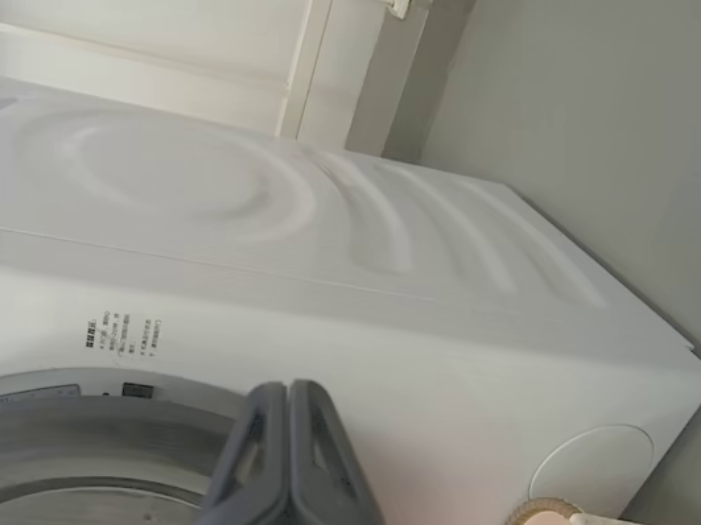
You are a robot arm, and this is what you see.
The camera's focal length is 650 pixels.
Compared with pixel (309, 91), is pixel (197, 430) farther from the camera? Return a boolean.
Answer:
false
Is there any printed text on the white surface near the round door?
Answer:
Yes, there are a few small blocks of dark printed text near the door.
Along the viewing direction, how far away is the washing machine at (242, 205)? No need to be exact.
Answer:
55 cm or so.
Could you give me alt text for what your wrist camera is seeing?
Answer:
A grey gripper in front of a white front-loading washing machine, seen at a tilted angle beside a plain grey wall.
Checking: how far is pixel (572, 370) from my camera right now? No need to be exact.
Answer:
47 cm.
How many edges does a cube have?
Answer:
Twelve edges
In this picture, how far from the camera is pixel (227, 11)? No need to be exact.
Answer:
It's about 105 cm away.
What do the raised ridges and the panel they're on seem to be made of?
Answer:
White-painted sheet metal
